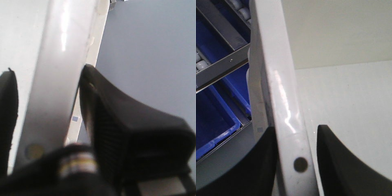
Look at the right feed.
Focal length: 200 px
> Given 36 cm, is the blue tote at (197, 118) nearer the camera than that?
nope
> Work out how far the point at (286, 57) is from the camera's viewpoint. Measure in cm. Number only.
11
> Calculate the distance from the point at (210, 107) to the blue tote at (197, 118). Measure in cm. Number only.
7
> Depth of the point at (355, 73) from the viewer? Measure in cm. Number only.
36
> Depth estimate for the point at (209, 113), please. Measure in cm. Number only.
89
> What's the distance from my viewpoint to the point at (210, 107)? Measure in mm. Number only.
888
